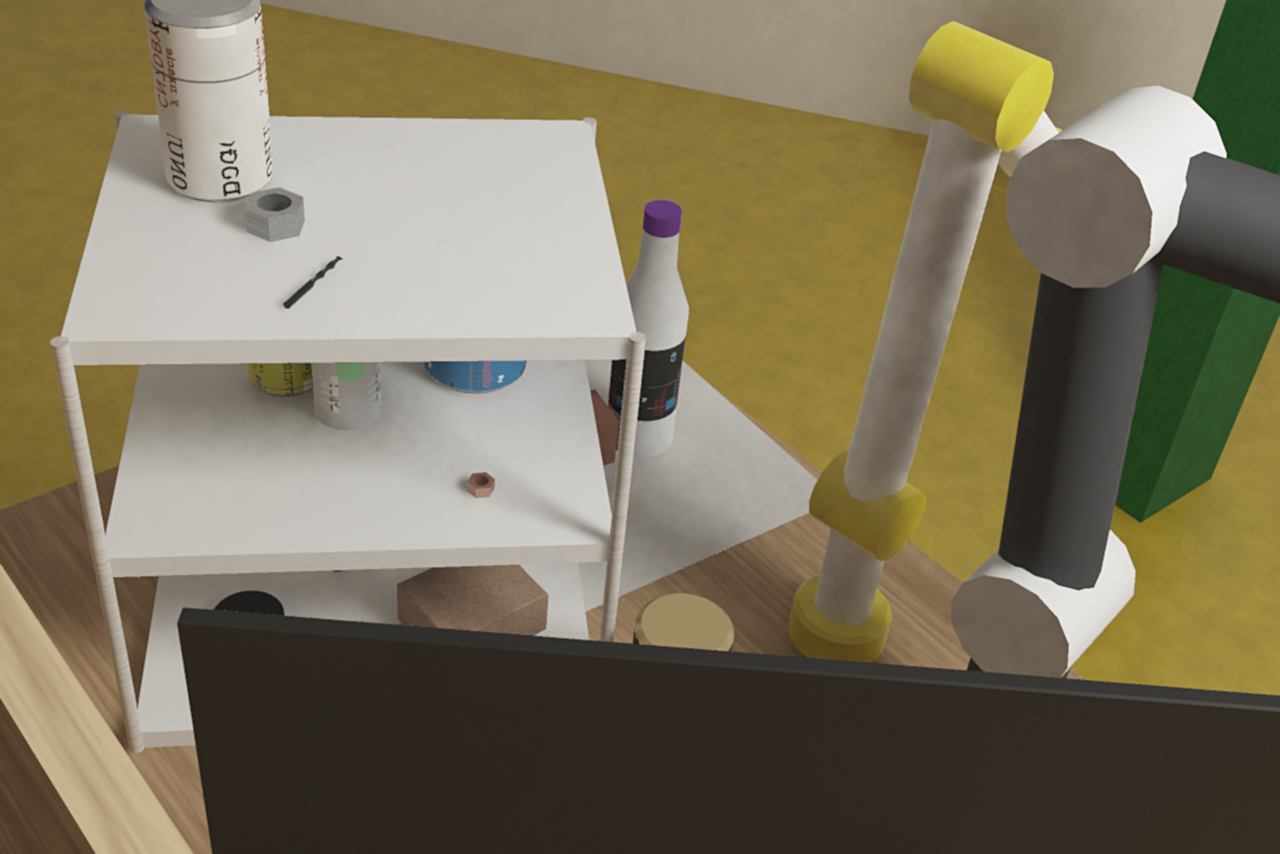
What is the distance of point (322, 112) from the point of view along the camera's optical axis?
10.778 ft

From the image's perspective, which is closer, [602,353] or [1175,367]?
[602,353]

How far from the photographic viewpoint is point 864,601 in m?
1.127

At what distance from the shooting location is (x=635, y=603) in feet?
3.895

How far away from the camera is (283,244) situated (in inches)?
36.15

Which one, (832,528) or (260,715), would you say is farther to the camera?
(832,528)

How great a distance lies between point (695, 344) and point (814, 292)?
12.00 inches

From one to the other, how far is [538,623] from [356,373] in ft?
0.788

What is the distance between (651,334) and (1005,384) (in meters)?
1.607

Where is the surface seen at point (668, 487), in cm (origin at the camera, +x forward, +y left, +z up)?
(129.7, -2.4, -5.2)

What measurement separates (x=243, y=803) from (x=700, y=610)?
1.505ft

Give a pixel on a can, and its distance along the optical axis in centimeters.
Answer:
(211, 96), 90.0 centimeters

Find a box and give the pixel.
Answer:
[474, 599]

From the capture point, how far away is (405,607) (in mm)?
1110

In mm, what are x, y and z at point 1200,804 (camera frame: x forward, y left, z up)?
(586, -216, -145)

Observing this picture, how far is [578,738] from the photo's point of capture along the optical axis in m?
0.572

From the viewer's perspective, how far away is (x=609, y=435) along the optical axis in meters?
1.293

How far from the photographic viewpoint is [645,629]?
3.277ft

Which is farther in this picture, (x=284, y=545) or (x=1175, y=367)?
(x=1175, y=367)
